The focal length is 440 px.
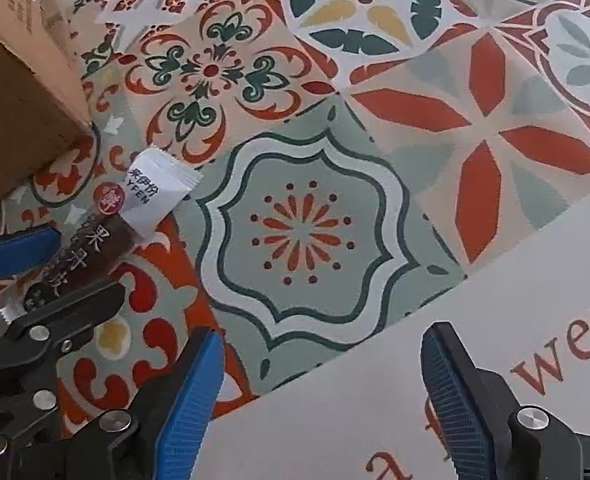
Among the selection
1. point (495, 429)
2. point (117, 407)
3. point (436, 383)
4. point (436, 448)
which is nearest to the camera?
point (495, 429)

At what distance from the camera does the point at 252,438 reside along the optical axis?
6.09 inches

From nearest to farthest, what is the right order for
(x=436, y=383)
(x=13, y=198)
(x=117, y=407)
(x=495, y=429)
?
(x=495, y=429) → (x=436, y=383) → (x=117, y=407) → (x=13, y=198)

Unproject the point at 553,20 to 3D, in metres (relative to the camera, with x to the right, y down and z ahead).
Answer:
(0.141, -0.120, 0.190)

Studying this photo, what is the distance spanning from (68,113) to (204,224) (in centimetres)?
9.0

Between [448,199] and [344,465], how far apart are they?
0.111m

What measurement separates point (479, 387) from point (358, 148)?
0.395 feet

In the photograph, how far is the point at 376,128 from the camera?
0.608 ft

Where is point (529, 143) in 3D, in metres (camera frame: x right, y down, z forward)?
(0.103, -0.042, 0.172)

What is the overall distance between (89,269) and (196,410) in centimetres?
10.5

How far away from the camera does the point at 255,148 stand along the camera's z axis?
0.192 m

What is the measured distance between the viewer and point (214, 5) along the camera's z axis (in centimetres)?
22.9

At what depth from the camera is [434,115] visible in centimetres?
18.3

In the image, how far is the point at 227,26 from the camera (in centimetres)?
22.0

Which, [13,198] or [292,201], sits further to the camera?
[13,198]

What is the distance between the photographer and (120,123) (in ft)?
0.690

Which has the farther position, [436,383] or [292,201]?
[292,201]

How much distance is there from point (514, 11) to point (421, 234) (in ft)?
0.469

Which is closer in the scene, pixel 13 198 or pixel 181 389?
pixel 181 389

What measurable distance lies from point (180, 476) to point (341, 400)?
0.085m

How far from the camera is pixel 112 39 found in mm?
236

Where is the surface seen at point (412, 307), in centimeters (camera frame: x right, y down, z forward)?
(4.4, 2.5, 16.0)

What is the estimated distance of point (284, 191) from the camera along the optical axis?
184mm
